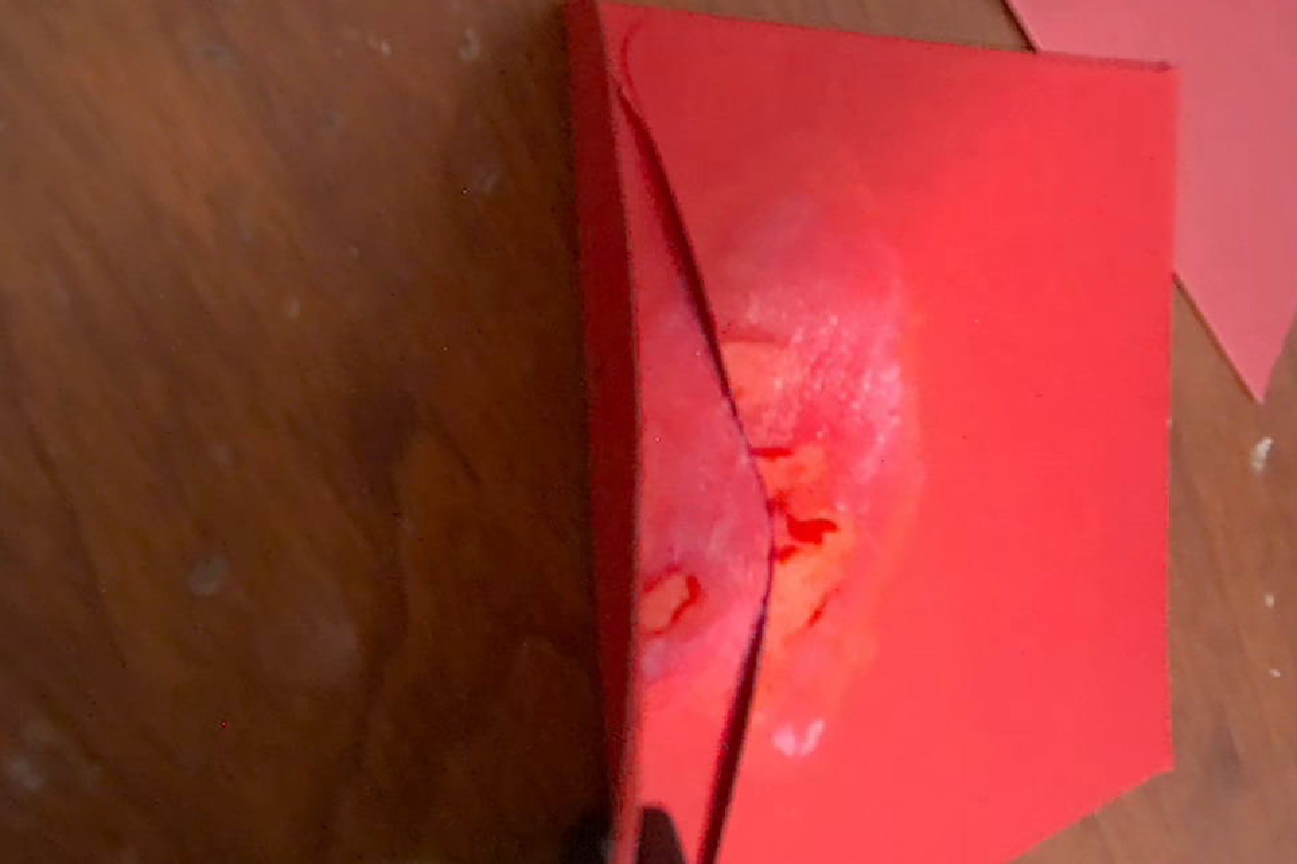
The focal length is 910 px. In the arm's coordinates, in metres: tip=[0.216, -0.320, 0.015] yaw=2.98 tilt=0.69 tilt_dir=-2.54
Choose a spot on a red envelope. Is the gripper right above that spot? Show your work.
Red envelope: pixel (873, 220)
Spot straight below the gripper: (607, 822)
Gap right in the picture ≈ 0.031 m
Gap up in the picture ≈ 0.062 m
Picture right, in the arm's axes = (cos(yaw), sin(yaw)) = (cos(2.98), sin(2.98)) = (-0.987, 0.161)
Picture up, in the arm's axes = (-sin(yaw), cos(yaw)) = (-0.161, -0.987)
Move = gap right × picture right + gap up × picture up = 0.031 × (-0.987, 0.161) + 0.062 × (-0.161, -0.987) = (-0.041, -0.056) m
Goal = tip + move = (0.216, -0.320) + (-0.041, -0.056) = (0.175, -0.376) m
Distance to move = √((-0.041)² + (-0.056)²) = 0.069 m
Lined up (within 0.02 m)? 0.069 ≥ 0.02, so no
